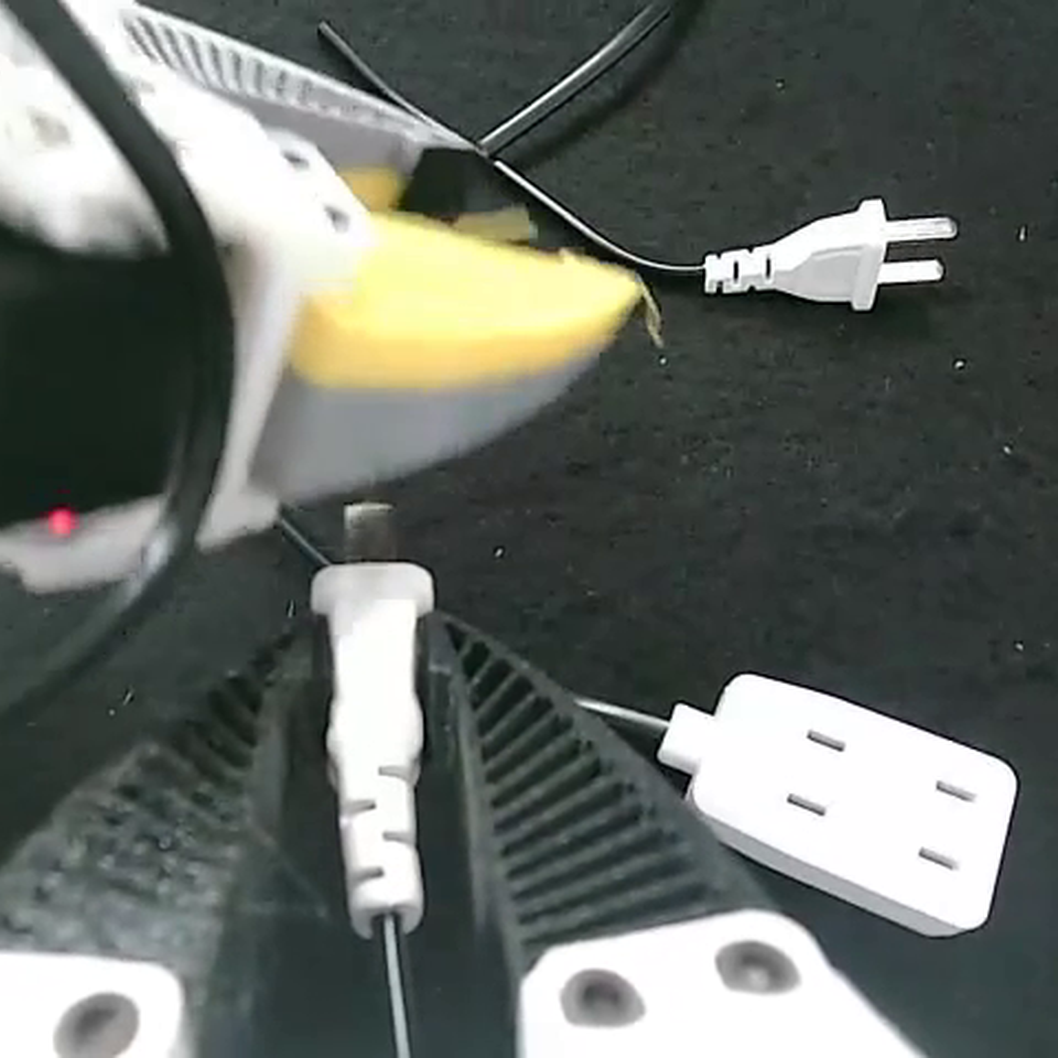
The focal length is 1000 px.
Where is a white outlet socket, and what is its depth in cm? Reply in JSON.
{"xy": [845, 805], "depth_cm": 16.8}
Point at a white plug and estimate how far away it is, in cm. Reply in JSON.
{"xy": [373, 739], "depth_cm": 11.5}
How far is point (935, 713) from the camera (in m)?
0.194
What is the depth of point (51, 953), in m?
0.077
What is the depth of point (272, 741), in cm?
10.4
